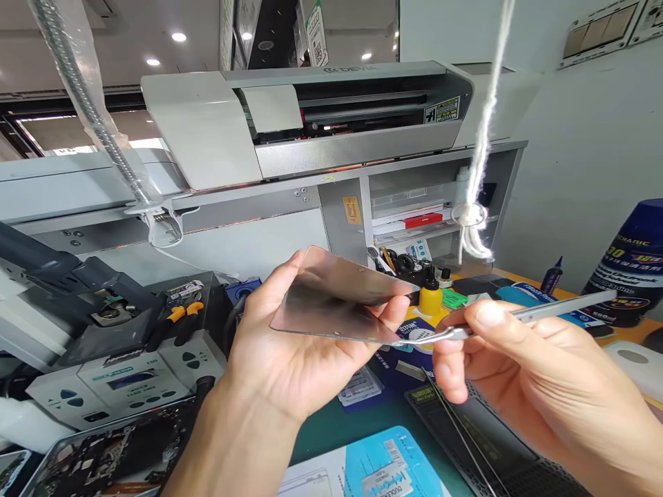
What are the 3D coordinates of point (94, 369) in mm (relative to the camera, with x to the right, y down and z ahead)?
(-276, 187, 229)

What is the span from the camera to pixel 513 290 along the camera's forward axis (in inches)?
17.64

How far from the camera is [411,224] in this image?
0.41 meters

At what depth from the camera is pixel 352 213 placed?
38.9 centimetres

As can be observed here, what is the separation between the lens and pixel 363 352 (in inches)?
6.15

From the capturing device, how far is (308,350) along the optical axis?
154 millimetres

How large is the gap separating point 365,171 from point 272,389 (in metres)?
0.33

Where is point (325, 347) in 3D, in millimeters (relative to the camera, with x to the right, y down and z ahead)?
(-5, 95, 160)

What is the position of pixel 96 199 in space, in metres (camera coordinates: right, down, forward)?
(-0.278, -0.076, 0.233)

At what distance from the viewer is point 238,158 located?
0.24 metres

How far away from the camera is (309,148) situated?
0.28 metres

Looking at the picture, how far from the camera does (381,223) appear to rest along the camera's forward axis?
0.40 meters

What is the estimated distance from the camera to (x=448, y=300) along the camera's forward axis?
1.517 feet

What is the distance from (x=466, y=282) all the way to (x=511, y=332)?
0.44 meters
